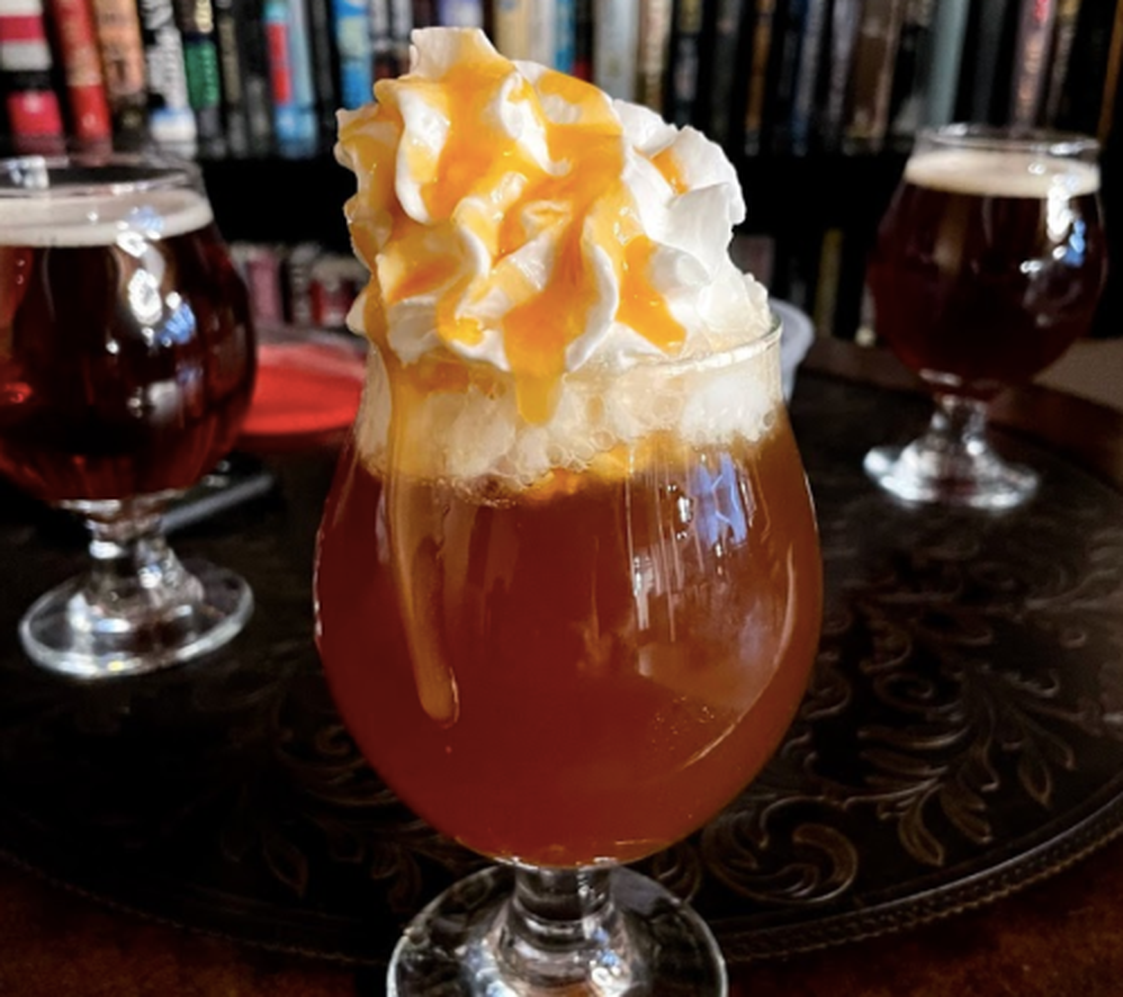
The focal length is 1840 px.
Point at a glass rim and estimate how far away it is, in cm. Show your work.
Pixel: (647, 358)
Opposite edges: (372, 354), (777, 340)
Apparent size = sqrt((777 - 372)**2 + (354 - 340)**2) = 405 px
True size ~ 7.0 cm
Depth = focal length * true size / apparent size = 1840 * 7.0 / 405 = 31.8 cm
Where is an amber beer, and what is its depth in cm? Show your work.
Pixel: (575, 642)
Opposite edges: (331, 683), (818, 602)
Apparent size = sqrt((818 - 331)**2 + (683 - 602)**2) = 494 px
True size ~ 8.7 cm
Depth = focal length * true size / apparent size = 1840 * 8.7 / 494 = 32.4 cm
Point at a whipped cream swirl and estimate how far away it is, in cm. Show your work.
Pixel: (536, 223)
Opposite edges: (338, 147), (766, 313)
Apparent size = sqrt((766 - 338)**2 + (313 - 147)**2) = 459 px
True size ~ 7.9 cm
Depth = focal length * true size / apparent size = 1840 * 7.9 / 459 = 31.7 cm
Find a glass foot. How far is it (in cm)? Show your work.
Pixel: (136, 624)
Opposite edges: (23, 644), (253, 604)
Apparent size = sqrt((253 - 23)**2 + (644 - 604)**2) = 233 px
True size ~ 6.1 cm
Depth = focal length * true size / apparent size = 1840 * 6.1 / 233 = 48.2 cm
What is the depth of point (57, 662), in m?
0.463
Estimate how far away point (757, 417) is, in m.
0.334
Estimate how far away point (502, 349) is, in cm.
30.5
